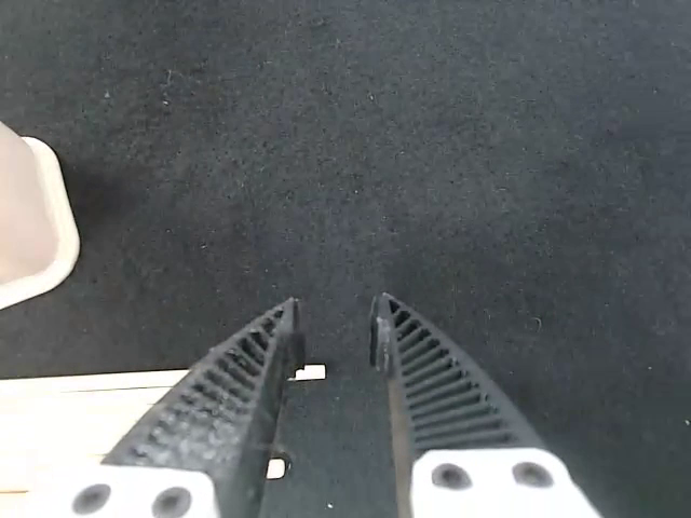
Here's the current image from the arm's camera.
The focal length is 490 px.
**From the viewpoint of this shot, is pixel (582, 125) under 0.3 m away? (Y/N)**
Y.

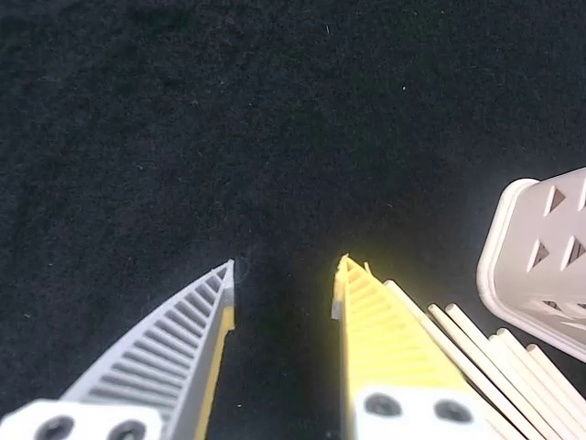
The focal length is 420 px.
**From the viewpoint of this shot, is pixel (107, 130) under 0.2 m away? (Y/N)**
Y.

